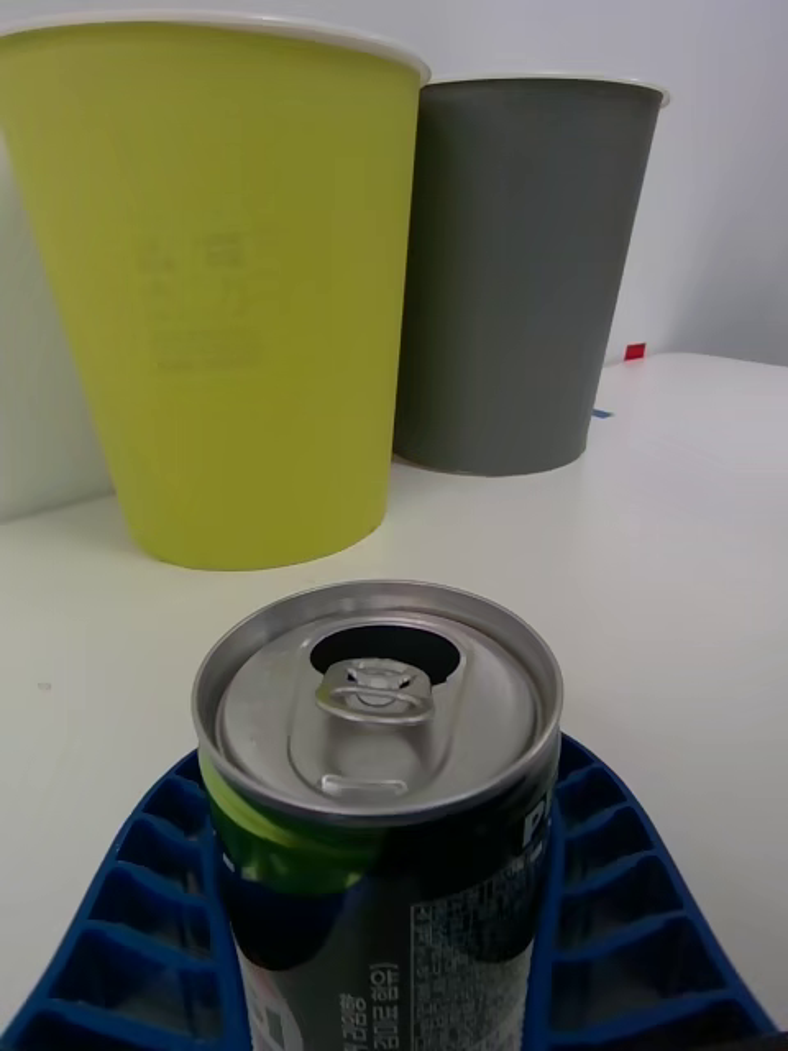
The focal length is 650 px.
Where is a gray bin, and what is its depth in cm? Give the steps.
Pixel: (521, 227)
Endpoints: (511, 473), (544, 78)
Span in the image = √((544 − 511)² + (473 − 78)²) = 396 px
Real span ≈ 23.1 cm
Distance from the camera = focal length × real span / span in the image = 650 × 23.1 / 396 = 37.9 cm
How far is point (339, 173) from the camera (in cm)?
27.0
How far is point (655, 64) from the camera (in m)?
0.631
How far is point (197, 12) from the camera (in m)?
0.223
